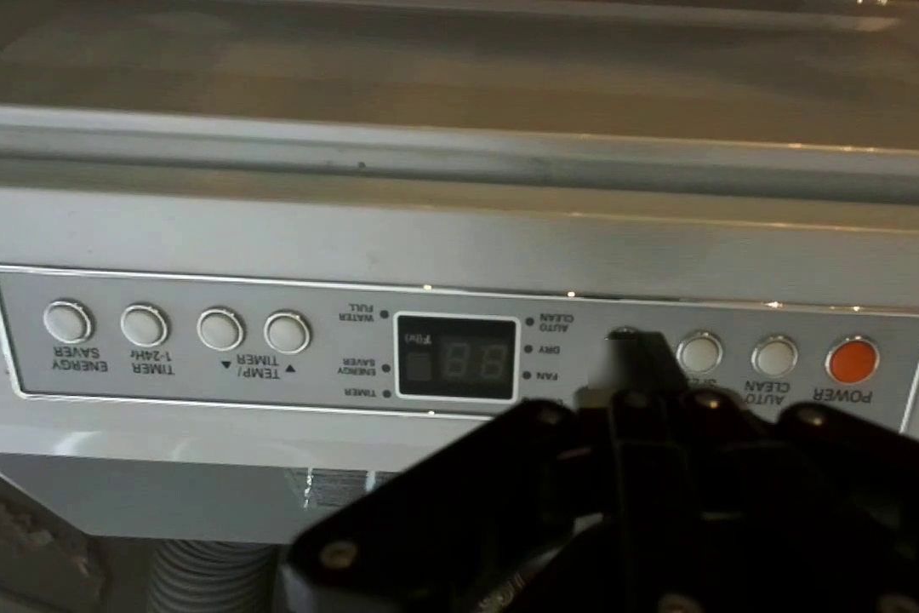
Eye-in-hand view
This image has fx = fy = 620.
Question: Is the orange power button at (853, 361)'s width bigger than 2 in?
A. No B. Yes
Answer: A

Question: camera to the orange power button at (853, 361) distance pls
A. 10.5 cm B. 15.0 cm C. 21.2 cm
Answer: C

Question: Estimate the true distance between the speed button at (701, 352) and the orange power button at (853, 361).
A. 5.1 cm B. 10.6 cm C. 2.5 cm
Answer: A

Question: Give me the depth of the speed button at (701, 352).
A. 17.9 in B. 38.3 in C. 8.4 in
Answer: C

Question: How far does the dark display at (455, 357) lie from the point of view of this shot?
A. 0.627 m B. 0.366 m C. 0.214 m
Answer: C

